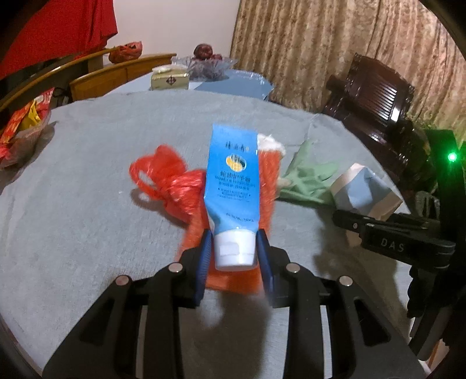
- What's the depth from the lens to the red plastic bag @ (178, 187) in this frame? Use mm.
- 141 millimeters
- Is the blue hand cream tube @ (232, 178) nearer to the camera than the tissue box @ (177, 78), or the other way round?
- the blue hand cream tube
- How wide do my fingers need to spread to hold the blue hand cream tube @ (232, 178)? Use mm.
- 40 millimeters
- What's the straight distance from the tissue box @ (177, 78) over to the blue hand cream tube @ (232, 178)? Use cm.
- 47.3 centimeters
